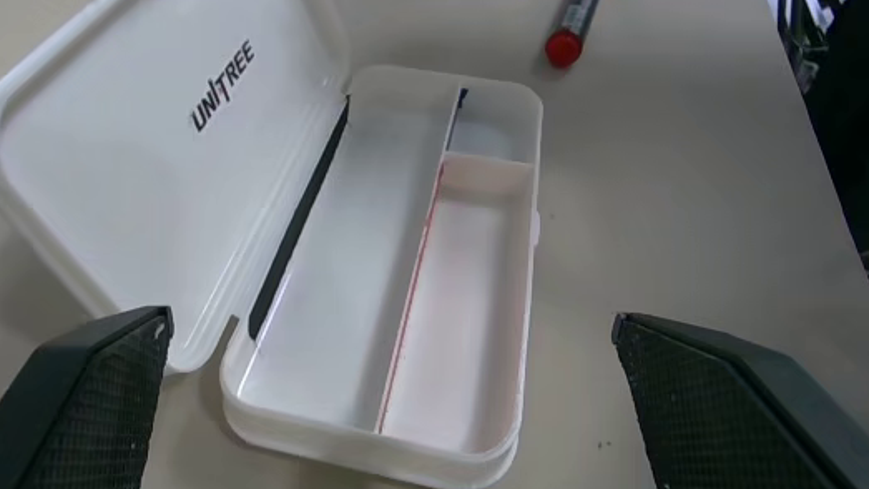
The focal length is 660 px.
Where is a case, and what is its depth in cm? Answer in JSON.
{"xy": [191, 155], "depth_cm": 20.0}
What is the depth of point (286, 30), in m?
0.27
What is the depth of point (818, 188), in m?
0.29
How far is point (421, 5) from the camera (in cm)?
38.8
